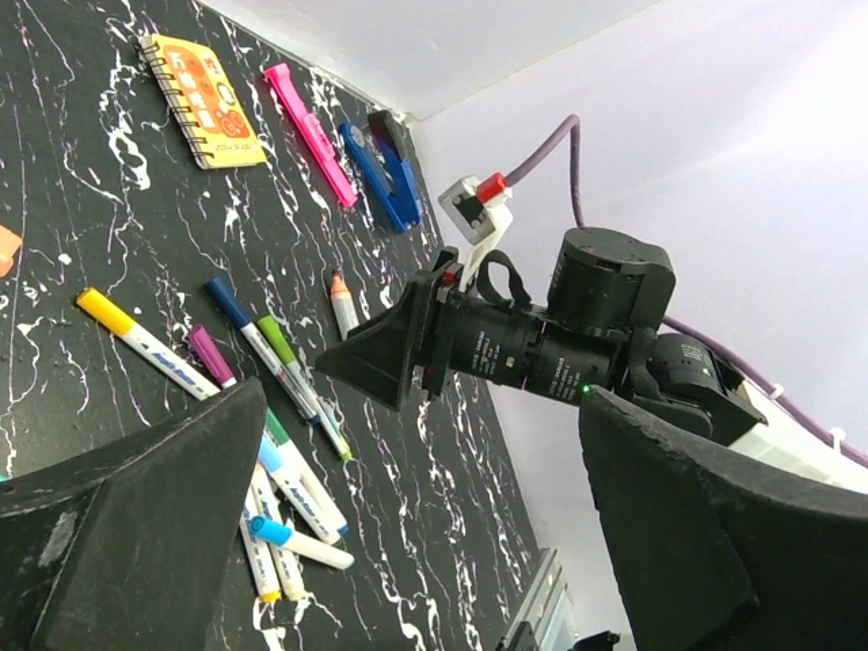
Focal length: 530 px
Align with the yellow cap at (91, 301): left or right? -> It's left for the yellow cap at (91, 301).
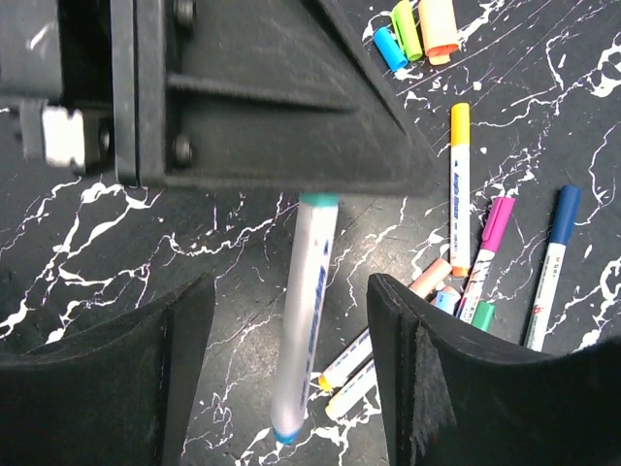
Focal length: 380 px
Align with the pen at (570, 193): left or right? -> It's right for the pen at (570, 193).
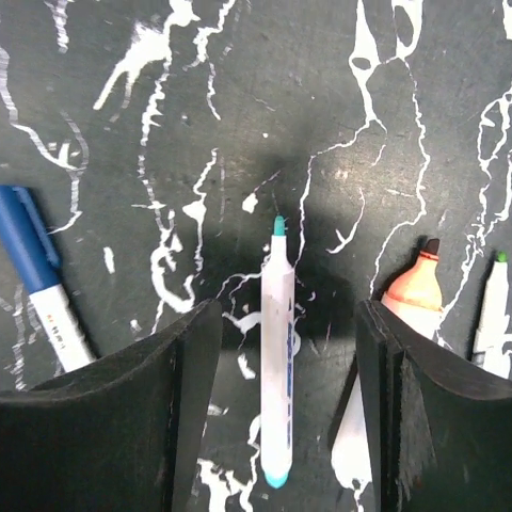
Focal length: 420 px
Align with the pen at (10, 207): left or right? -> It's left for the pen at (10, 207).
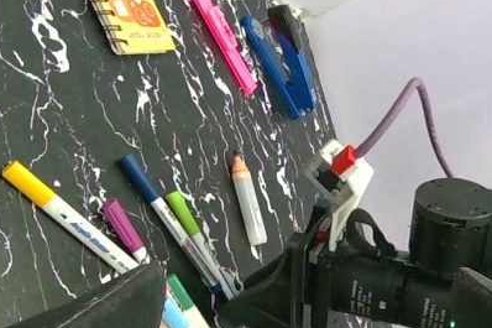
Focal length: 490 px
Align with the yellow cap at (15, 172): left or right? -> It's left for the yellow cap at (15, 172).
